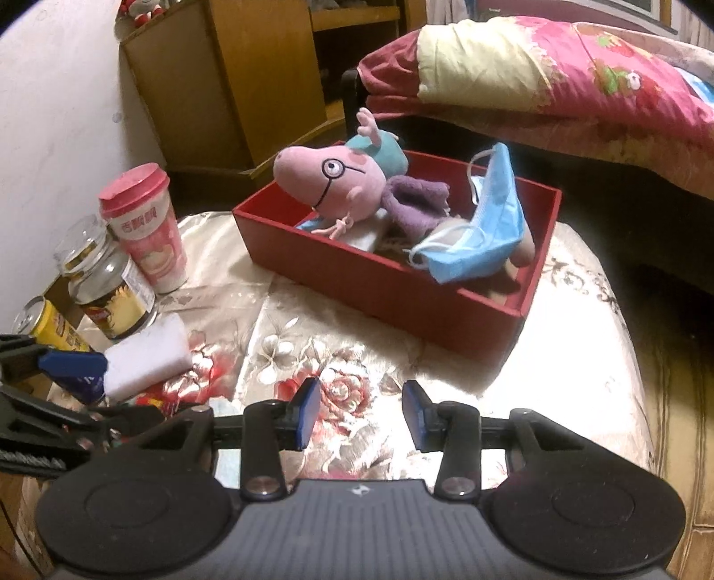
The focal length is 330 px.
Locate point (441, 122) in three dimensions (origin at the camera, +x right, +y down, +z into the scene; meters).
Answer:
(0.119, -0.275, 0.420)

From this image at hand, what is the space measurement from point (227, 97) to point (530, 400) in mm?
816

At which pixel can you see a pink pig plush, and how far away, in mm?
[330,182], 270 mm

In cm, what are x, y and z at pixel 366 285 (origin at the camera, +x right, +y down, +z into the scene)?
(0.5, -2.0, 26.2)

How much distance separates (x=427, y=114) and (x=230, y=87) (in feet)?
1.597

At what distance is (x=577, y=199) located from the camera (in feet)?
1.315

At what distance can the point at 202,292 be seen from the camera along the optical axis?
0.333 metres

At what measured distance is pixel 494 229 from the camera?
23.6 cm

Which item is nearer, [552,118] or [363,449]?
[363,449]

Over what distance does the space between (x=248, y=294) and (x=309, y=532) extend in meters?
0.304

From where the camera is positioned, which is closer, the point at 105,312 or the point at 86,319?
the point at 105,312

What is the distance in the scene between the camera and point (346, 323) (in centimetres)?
28.9

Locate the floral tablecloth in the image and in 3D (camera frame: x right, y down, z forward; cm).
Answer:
(348, 356), at (-0.9, 3.7, 26.7)

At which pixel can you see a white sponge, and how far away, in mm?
[147, 356], 259 mm

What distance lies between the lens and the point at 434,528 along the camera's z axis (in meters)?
0.045

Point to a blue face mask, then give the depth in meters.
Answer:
[486, 241], 0.223 meters

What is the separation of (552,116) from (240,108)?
0.664 m

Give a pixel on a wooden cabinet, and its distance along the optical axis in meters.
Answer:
[250,75], 0.620 meters

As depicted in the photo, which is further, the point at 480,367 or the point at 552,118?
the point at 552,118

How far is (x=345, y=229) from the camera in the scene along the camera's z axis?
291mm

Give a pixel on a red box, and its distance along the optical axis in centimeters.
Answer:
[383, 285], 24.9 centimeters

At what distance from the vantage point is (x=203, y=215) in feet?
1.410

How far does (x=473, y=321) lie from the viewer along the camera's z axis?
0.711 feet
